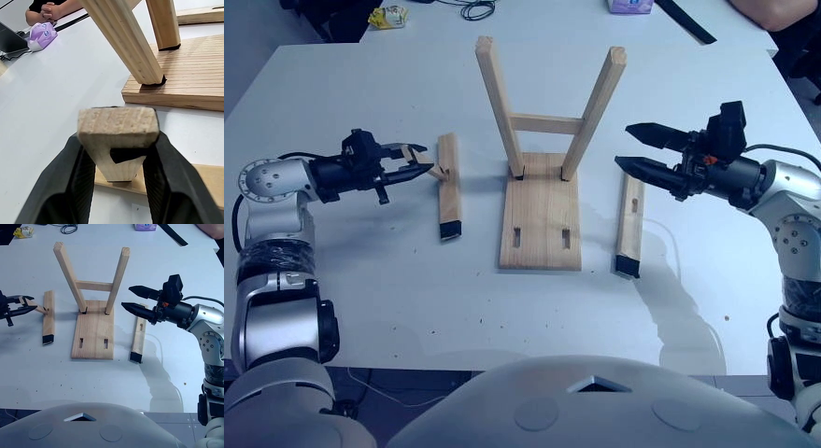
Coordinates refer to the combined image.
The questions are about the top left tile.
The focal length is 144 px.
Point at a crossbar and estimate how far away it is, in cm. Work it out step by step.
Position in the image: (116, 122)
Opposite edges: (82, 144), (151, 144)
Apparent size = 151 - 82 = 69 px
Real size ~ 3.0 cm
Distance from the camera = focal length * real size / apparent size = 144 * 3.0 / 69 = 6.3 cm
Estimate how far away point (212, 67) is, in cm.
19.6
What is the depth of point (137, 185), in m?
0.150
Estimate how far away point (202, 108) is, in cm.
18.7
